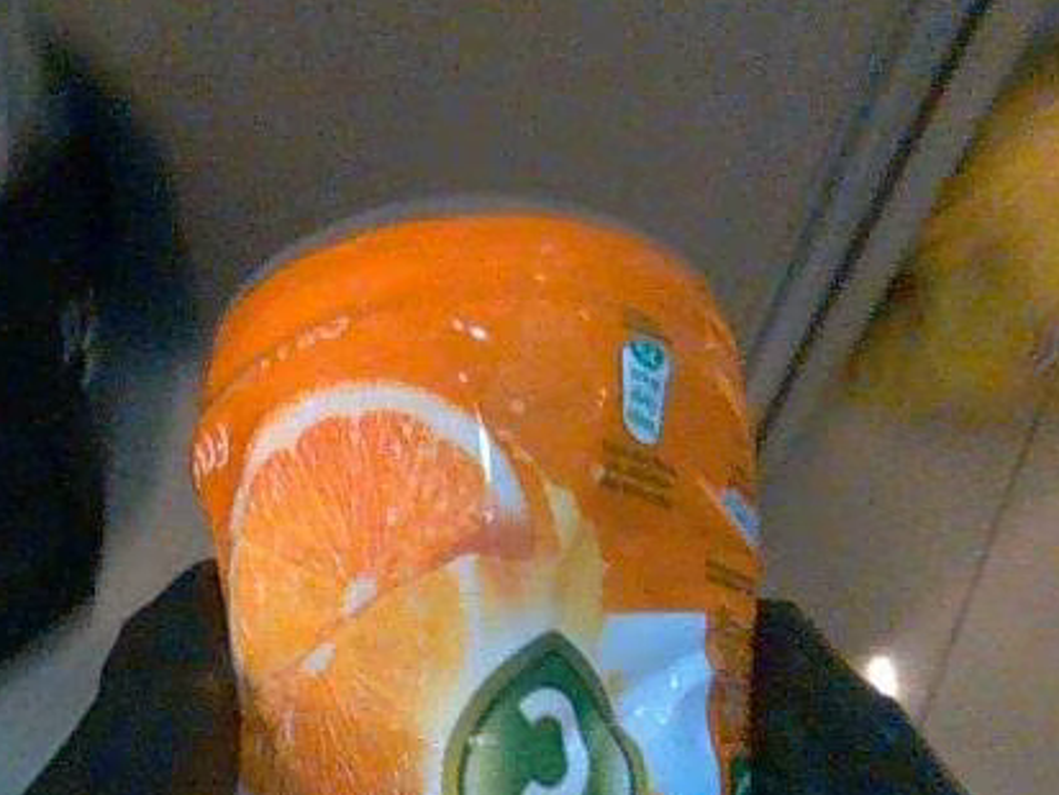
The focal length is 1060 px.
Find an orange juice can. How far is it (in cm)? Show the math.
Position in the image: (475, 437)
Edge pixels: (242, 684), (744, 684)
Size in pixels = 744 − 242 = 502 px
Real size ≈ 3.7 cm
Distance from the camera = focal length × real size ÷ size in pixels = 1060 × 3.7 ÷ 502 = 7.8 cm
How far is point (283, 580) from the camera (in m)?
0.078
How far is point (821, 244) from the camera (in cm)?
46.4
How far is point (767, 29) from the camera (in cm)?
41.0
